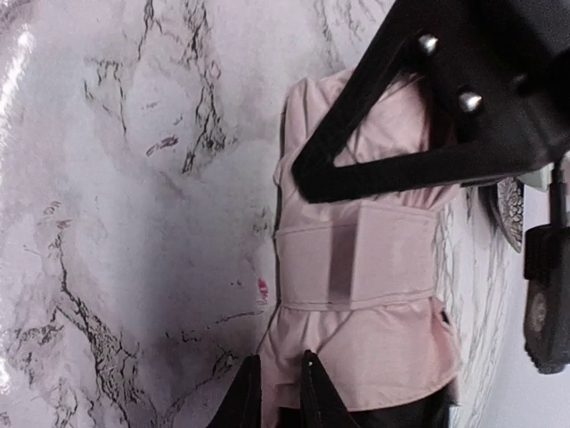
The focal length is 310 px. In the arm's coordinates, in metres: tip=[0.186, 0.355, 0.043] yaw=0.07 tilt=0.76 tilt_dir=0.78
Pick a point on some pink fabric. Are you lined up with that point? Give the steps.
Pink fabric: pixel (361, 307)
Spot straight below the gripper: (235, 338)
Gap right in the picture ≈ 0.019 m
Gap up in the picture ≈ 0.022 m
Picture right, in the arm's axes = (cos(yaw), sin(yaw)) = (cos(0.07), sin(0.07)) = (0.998, 0.070)
Picture up, in the arm's axes = (-sin(yaw), cos(yaw)) = (-0.070, 0.998)
Move = gap right × picture right + gap up × picture up = 0.019 × (0.998, 0.070) + 0.022 × (-0.070, 0.998) = (0.017, 0.023) m
Target = tip + move = (0.186, 0.355) + (0.017, 0.023) = (0.203, 0.378) m
Distance to move = √(0.017² + 0.023²) = 0.029 m
Lined up (within 0.02 m)? 0.029 ≥ 0.02, so no
